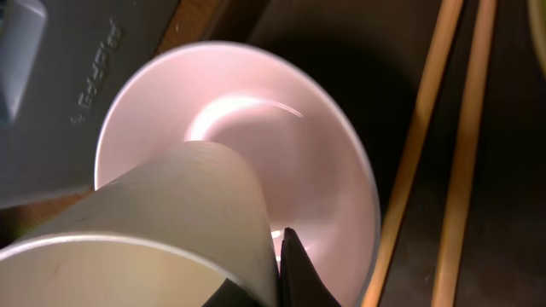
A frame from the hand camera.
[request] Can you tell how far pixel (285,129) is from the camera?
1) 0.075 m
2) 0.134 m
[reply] 2
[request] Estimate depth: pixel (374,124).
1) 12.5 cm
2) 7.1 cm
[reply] 1
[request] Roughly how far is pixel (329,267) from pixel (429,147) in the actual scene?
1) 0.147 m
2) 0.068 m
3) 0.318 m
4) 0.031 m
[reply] 2
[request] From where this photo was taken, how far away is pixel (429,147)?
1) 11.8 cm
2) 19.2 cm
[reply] 1
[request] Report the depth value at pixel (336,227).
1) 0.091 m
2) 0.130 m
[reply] 2
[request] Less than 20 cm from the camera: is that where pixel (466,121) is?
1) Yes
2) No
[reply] 1
